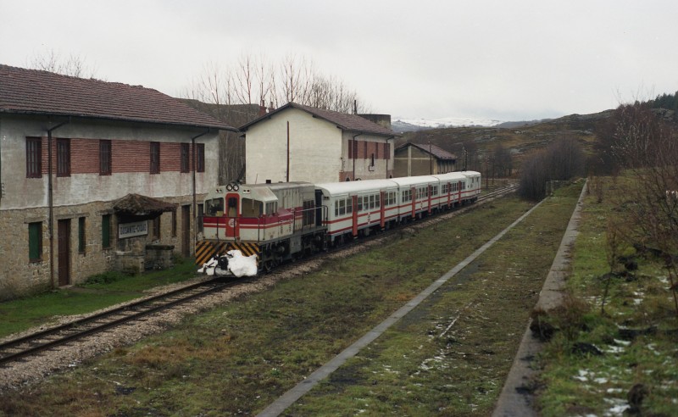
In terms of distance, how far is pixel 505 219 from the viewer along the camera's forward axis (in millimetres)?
43344

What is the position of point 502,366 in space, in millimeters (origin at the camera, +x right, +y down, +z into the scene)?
(2903, 2798, 11781)

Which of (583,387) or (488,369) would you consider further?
(488,369)

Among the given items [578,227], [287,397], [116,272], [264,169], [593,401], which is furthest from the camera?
[264,169]

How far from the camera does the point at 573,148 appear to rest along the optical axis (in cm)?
7425

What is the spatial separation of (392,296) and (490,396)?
9030 mm

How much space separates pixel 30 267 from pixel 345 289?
9.44 meters

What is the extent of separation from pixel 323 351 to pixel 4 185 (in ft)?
37.5

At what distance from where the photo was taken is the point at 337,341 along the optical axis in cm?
1413

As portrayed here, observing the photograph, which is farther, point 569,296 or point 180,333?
point 180,333

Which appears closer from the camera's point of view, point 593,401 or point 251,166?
point 593,401

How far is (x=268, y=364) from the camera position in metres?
12.6

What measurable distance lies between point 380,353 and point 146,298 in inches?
332

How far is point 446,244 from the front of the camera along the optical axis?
3144cm

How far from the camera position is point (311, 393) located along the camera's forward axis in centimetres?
1048

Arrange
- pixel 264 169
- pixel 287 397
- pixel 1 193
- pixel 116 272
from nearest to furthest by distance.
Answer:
pixel 287 397
pixel 1 193
pixel 116 272
pixel 264 169

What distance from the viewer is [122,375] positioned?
38.9 feet

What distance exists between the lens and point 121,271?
24.0 metres

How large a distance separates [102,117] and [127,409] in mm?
14537

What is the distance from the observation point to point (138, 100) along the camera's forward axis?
2719 cm

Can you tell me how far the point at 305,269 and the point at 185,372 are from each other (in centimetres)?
1226

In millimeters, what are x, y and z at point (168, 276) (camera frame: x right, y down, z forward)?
(-5975, 2387, 23281)

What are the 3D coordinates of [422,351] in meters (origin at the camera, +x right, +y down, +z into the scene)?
(1.58, 2.71, 12.63)
